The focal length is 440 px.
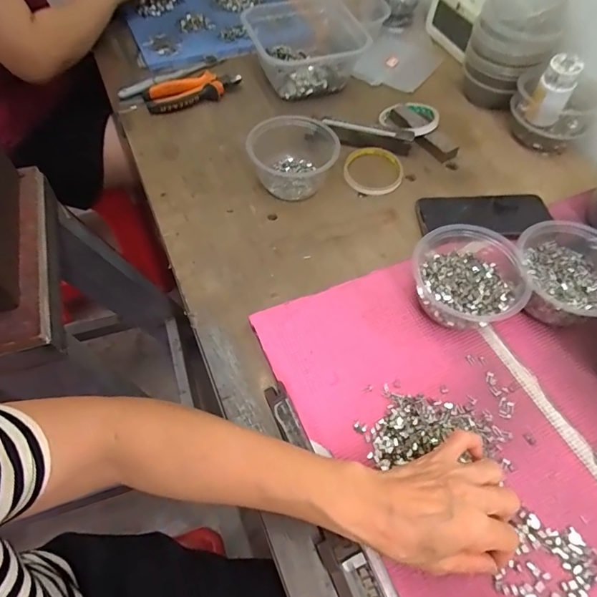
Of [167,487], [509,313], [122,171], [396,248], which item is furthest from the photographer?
[122,171]

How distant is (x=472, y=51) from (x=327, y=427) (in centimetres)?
61.1

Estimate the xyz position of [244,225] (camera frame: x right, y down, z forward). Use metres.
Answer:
(-0.068, -0.091, 0.548)

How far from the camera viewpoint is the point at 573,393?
17.02 inches

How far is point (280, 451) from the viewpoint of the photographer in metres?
0.34

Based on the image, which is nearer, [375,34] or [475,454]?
[475,454]

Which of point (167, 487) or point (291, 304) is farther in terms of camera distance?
point (291, 304)

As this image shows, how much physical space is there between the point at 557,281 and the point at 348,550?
1.138 ft

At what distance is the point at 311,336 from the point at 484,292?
0.19 metres

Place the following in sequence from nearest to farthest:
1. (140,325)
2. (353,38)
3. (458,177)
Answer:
(458,177)
(353,38)
(140,325)

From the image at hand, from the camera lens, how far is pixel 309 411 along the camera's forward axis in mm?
419

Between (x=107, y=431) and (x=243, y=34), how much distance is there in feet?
2.33

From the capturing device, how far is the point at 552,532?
365 mm

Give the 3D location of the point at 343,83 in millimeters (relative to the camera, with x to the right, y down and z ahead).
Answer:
(73, -344, 698)

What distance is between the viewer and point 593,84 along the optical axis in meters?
0.64

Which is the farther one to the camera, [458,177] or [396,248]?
[458,177]

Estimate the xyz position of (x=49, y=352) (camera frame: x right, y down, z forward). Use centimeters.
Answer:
(-30.2, 6.6, 52.9)

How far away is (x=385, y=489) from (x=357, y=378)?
0.422ft

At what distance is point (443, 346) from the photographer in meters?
0.46

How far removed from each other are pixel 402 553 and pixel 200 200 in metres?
0.45

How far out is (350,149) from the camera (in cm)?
62.5

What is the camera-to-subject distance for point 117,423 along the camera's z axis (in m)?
0.34

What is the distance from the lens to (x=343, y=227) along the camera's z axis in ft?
1.82
